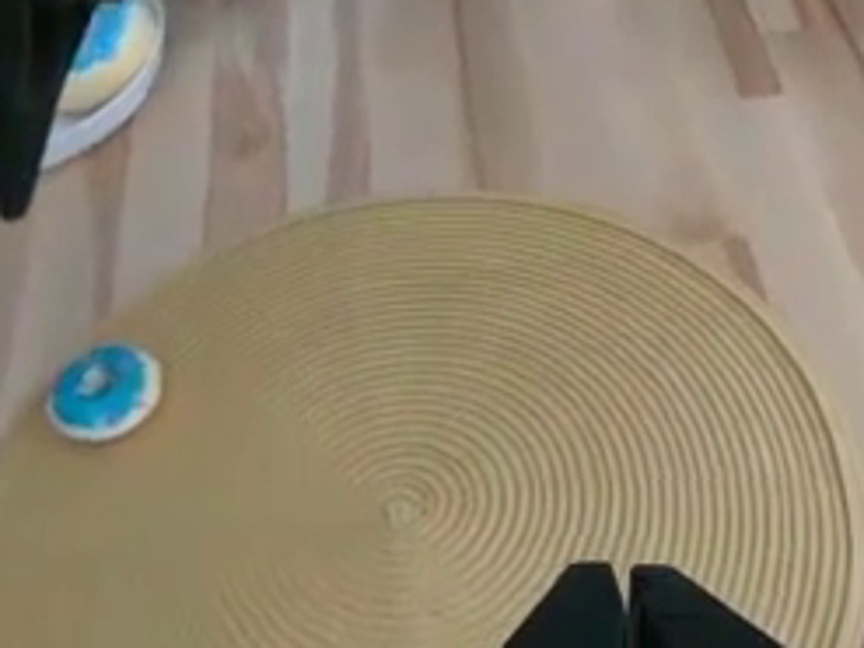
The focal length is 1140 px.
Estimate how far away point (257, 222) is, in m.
0.57
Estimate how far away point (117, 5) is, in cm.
62.6
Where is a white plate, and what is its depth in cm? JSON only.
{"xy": [99, 124], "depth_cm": 60.9}
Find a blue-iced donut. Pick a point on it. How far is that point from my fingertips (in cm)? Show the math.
Where the fingertips would meet: pixel (645, 624), depth ≈ 10.9 cm
Blue-iced donut: pixel (106, 383), depth ≈ 49.5 cm
Forward = object depth − fingertip depth = 49.5 − 10.9 = 38.6 cm
Right of the fingertips ≈ -19.7 cm
Down from the fingertips ≈ -3.9 cm
Straight-line distance = √(forward² + right² + down²) = √(38.6² + (-19.7)² + (-3.9)²) = 43.5 cm
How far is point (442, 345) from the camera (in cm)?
51.2
